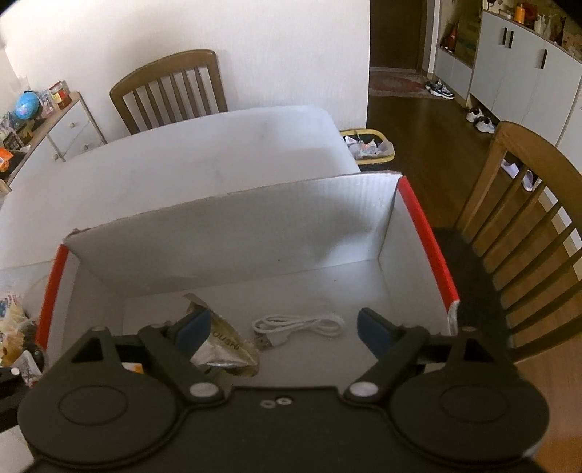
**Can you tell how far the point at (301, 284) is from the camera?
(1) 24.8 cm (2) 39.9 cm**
1

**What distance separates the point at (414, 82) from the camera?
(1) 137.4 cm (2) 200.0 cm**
2

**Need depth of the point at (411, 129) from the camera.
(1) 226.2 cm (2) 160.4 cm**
2

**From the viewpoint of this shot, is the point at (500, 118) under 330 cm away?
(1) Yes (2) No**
1

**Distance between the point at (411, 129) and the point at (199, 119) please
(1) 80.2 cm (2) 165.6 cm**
2

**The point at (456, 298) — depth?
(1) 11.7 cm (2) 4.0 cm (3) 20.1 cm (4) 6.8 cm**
1

